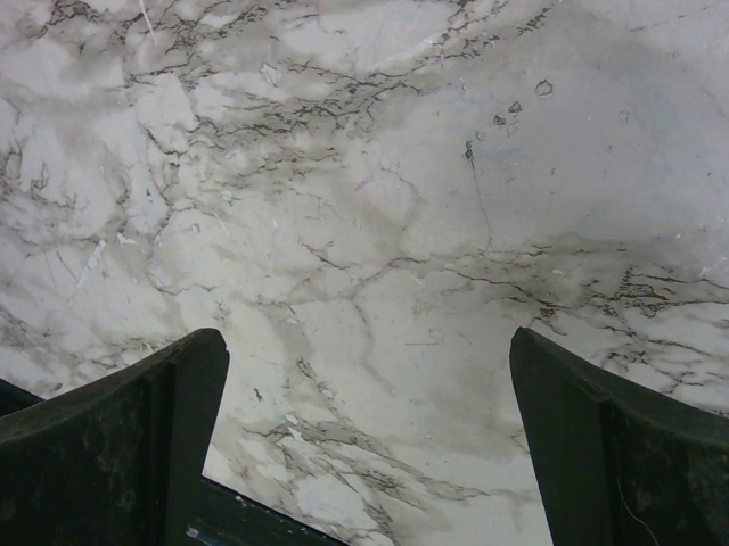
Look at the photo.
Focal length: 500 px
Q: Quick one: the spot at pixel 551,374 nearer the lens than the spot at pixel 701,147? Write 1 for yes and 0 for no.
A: 1
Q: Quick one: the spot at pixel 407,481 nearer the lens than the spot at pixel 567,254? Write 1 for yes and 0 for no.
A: 0
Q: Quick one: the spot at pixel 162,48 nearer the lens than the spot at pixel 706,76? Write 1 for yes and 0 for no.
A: 0
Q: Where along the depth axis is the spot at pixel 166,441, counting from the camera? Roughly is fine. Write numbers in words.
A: eleven centimetres
